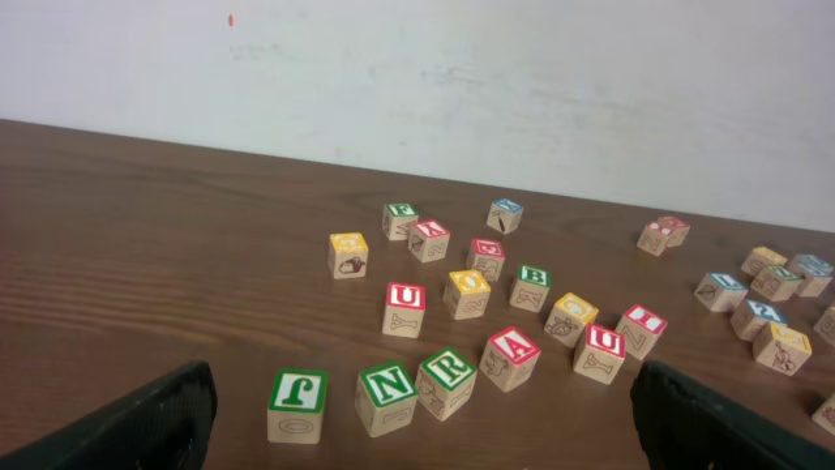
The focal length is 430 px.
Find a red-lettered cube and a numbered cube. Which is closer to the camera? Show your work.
Red-lettered cube: at (642, 325), depth ≈ 35.4 cm
Numbered cube: at (296, 398), depth ≈ 24.1 cm
Compare the depths: 24.1 < 35.4
Answer: numbered cube
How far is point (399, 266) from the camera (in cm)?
41.9
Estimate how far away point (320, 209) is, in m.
0.489
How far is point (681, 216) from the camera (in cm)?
67.1
